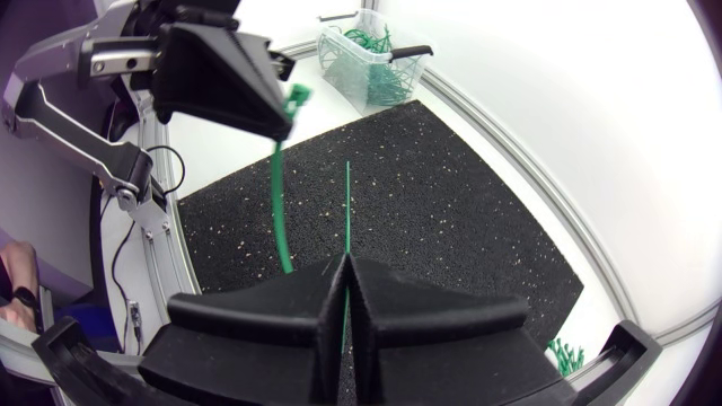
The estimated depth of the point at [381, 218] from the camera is 41.7 centimetres.
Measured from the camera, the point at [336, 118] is 55.8 centimetres away.
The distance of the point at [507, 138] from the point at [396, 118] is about 27.5 centimetres.
